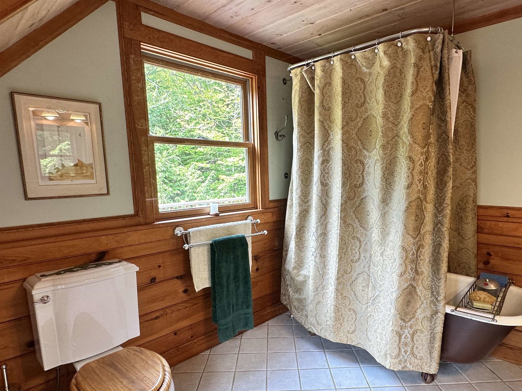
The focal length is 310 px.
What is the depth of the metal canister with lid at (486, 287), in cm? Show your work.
Endpoints: (475, 281), (499, 290)
True size: about 16.5 cm
Apparent size = sqrt((499 - 475)^2 + (290 - 281)^2) = 26 px
Depth = focal length * true size / apparent size = 310 * 16.5 / 26 = 196.7 cm
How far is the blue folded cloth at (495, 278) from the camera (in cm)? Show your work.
Endpoints: (479, 276), (508, 282)
True size: about 19.7 cm
Apparent size = sqrt((508 - 479)^2 + (282 - 276)^2) = 30 px
Depth = focal length * true size / apparent size = 310 * 19.7 / 30 = 203.6 cm
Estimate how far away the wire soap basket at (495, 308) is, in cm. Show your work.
Endpoints: (452, 312), (512, 283)
True size: about 38.0 cm
Apparent size = sqrt((512 - 452)^2 + (312 - 283)^2) = 67 px
Depth = focal length * true size / apparent size = 310 * 38.0 / 67 = 175.8 cm
